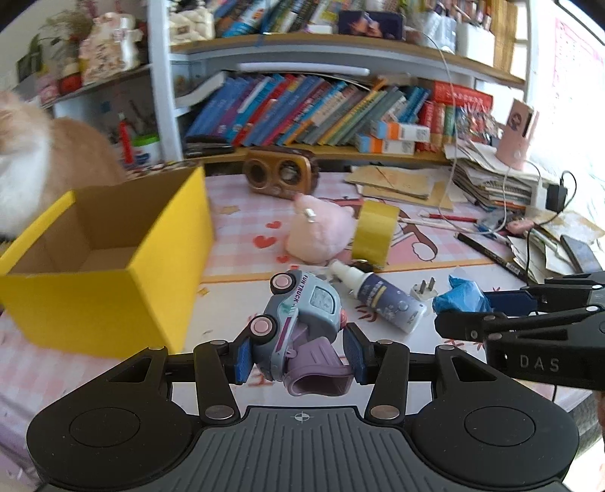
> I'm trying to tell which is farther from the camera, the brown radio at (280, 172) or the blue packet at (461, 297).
the brown radio
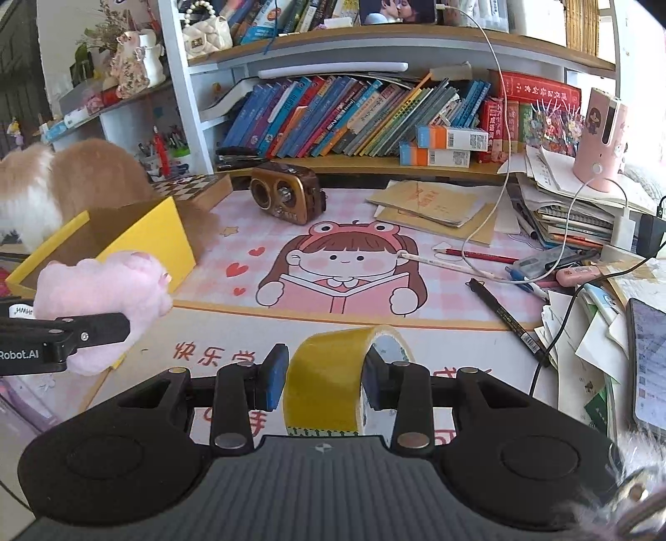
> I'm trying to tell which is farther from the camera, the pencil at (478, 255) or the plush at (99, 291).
the pencil
